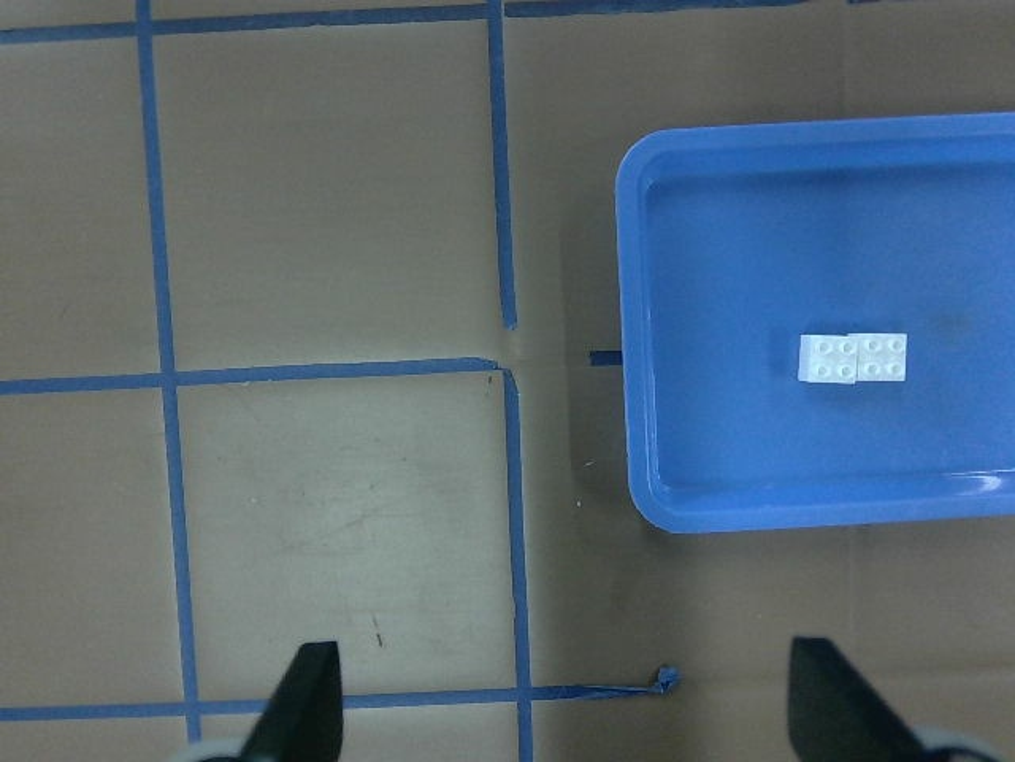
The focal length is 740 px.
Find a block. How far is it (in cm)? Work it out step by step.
Pixel: (827, 356)
Edges: (800, 359), (857, 359)
Size in pixels = 857 − 800 = 57 px
Actual size ≈ 3.7 cm
Distance from the camera = focal length × actual size / size in pixels = 740 × 3.7 / 57 = 48.0 cm
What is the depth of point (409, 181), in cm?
50.8
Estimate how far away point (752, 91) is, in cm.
50.4
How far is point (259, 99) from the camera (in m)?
0.505
